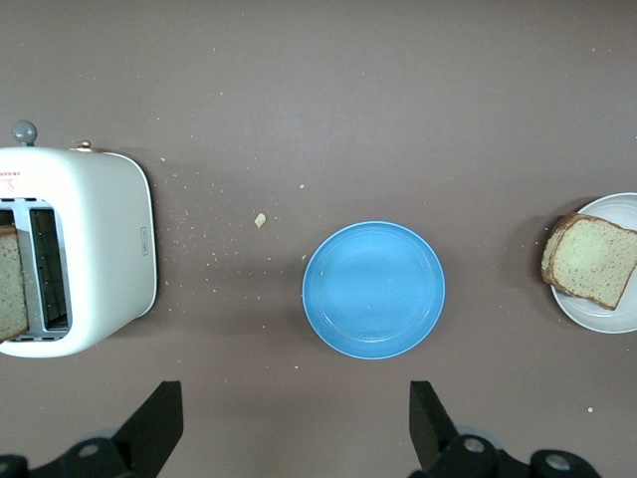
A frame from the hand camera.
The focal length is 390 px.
Prompt: Would you mind estimating how wide the blue plate located at (374, 278) is?
(A) 19.7 cm (B) 39.1 cm (C) 77.3 cm
Response: (A) 19.7 cm

Prompt: Tell me how far into the scene the toaster located at (78, 204) sits, measured from the camera.
(A) 38.5 cm (B) 19.9 cm (C) 5.3 cm (D) 10.3 cm
Response: (A) 38.5 cm

Prompt: Between the blue plate located at (374, 278) and the slice located at (589, 261), how far is it?
(A) 78.2 cm (B) 28.8 cm (C) 47.5 cm (D) 128.7 cm
Response: (B) 28.8 cm

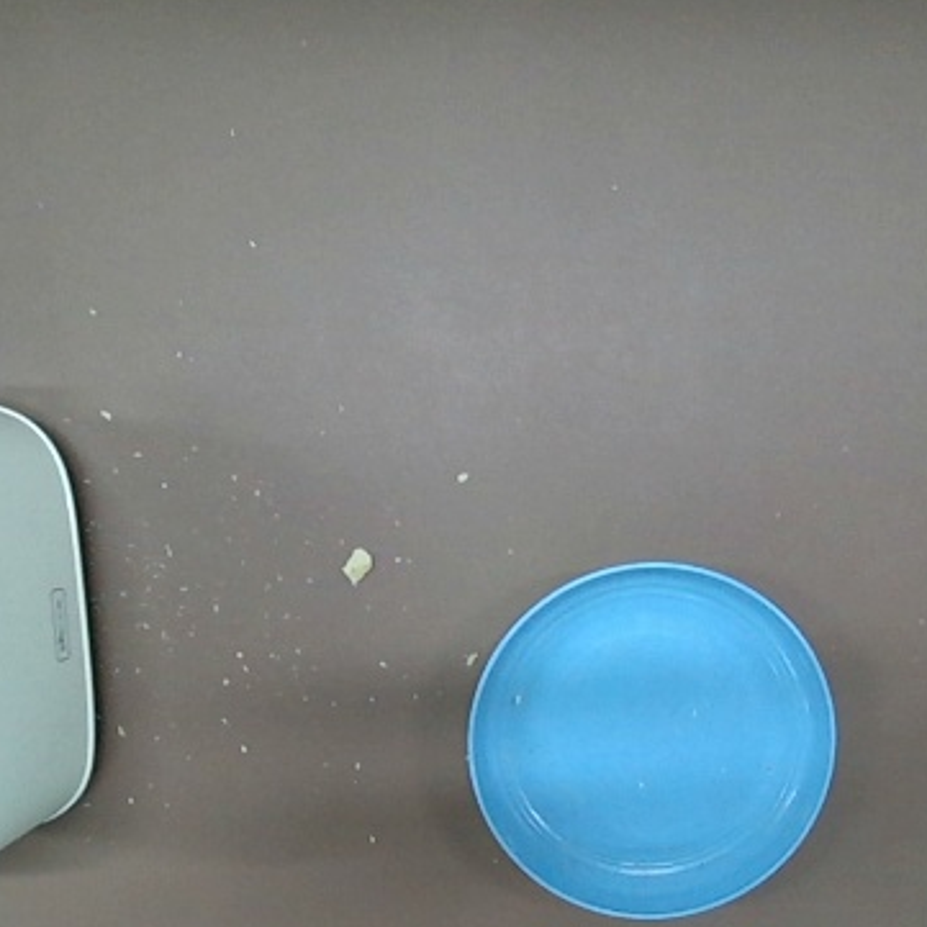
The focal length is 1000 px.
Prompt: Tell me how far into the scene the blue plate located at (650, 738) sits, measured from the camera.
(A) 94.9 cm (B) 55.6 cm (C) 32.6 cm (D) 19.1 cm
Response: (B) 55.6 cm

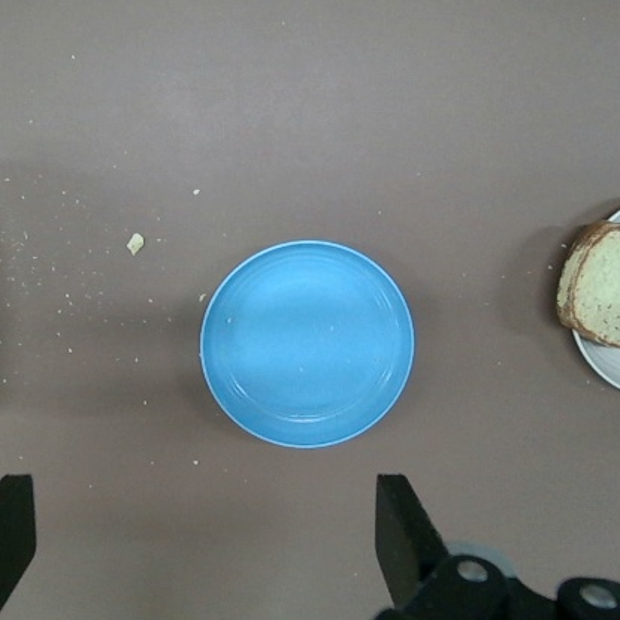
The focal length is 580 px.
Prompt: Tell me how far into the scene the blue plate located at (307, 339) sits, measured from the camera.
(A) 55.6 cm (B) 38.1 cm (C) 26.1 cm (D) 81.2 cm
Response: (A) 55.6 cm

